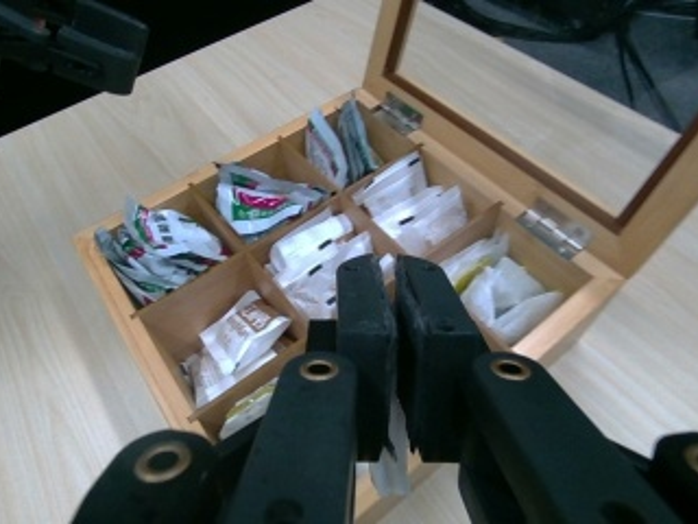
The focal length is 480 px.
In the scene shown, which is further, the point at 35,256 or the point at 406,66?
the point at 35,256

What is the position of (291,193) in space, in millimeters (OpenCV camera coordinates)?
(-37, -44, 303)

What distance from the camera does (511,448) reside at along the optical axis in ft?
0.190

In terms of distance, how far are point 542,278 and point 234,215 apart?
0.197 metres

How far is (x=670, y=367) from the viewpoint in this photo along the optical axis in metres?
0.302

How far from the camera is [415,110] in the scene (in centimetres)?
33.0

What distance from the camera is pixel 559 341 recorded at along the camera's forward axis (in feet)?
0.785

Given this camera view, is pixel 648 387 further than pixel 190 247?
Yes

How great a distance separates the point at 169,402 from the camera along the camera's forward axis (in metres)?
0.225

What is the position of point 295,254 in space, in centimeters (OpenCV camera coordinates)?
(-3.2, -0.5, 28.6)

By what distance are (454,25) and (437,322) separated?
0.293 m

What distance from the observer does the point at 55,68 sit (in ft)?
0.809

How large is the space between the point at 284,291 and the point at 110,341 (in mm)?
156

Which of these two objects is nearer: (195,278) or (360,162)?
(195,278)

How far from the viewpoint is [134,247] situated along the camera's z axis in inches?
11.59

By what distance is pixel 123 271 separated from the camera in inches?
10.65

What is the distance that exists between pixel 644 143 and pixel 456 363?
0.227 metres

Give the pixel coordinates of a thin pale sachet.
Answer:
[389, 463]
